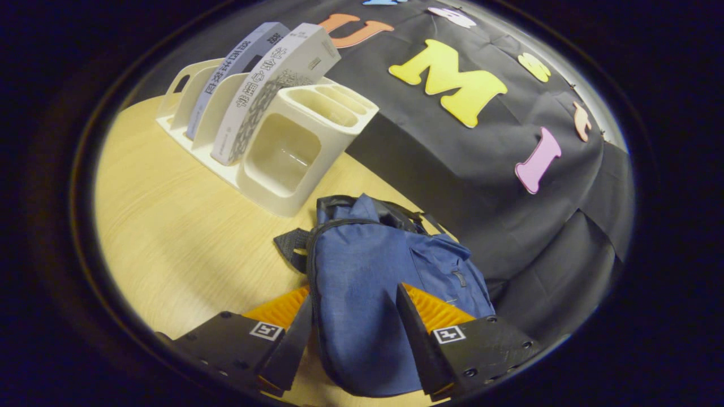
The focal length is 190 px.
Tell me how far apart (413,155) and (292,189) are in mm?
456

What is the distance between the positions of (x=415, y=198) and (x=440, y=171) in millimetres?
143

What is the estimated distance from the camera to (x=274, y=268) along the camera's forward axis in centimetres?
16.8

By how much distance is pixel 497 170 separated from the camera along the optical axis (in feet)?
1.579

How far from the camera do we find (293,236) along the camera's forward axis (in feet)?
0.655

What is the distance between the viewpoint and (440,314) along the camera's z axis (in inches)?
3.65

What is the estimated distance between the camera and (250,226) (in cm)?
18.3

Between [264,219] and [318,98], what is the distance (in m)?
0.196

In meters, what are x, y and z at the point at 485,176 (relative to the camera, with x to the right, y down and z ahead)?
(0.430, -0.169, 0.508)

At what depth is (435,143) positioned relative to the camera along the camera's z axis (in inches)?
19.86

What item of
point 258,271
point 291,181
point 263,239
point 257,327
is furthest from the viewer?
point 291,181

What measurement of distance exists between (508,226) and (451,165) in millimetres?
391

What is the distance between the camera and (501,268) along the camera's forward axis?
62.4cm

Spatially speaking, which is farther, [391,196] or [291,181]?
[391,196]

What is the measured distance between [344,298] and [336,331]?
1.23 inches

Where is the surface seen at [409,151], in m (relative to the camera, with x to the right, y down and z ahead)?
(0.163, -0.250, 0.537)

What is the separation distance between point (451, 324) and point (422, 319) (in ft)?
0.059

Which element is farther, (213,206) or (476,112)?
(476,112)

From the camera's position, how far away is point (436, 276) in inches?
9.41

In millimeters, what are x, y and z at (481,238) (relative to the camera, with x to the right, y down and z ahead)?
(503, 85, 638)

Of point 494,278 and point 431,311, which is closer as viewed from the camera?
point 431,311

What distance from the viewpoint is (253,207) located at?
0.202 meters

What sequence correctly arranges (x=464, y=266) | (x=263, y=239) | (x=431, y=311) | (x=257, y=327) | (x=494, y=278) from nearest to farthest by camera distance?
(x=257, y=327), (x=431, y=311), (x=263, y=239), (x=464, y=266), (x=494, y=278)
